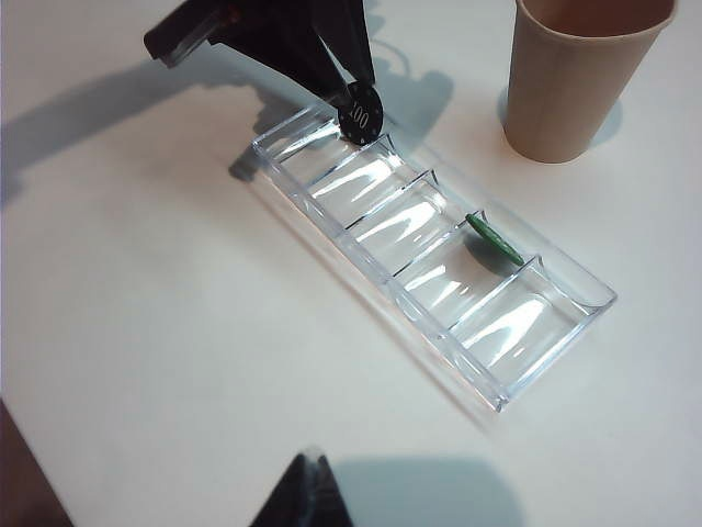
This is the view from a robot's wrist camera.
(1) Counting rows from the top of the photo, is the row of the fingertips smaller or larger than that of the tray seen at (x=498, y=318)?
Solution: The row number is larger for the fingertips.
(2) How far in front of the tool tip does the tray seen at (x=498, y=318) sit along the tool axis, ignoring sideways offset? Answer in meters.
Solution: Something like 0.146 meters.
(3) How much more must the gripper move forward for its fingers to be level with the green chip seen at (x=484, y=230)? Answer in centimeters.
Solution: About 17.3 centimeters along the axis.
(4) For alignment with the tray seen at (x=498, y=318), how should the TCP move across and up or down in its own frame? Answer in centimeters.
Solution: Go 8.0 centimeters right and 8.0 centimeters down.
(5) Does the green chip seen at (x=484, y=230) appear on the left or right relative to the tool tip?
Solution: Hmm, right.
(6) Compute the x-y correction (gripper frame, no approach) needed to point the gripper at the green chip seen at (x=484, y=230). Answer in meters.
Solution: Shift 0.073 meters right and 0.042 meters down.
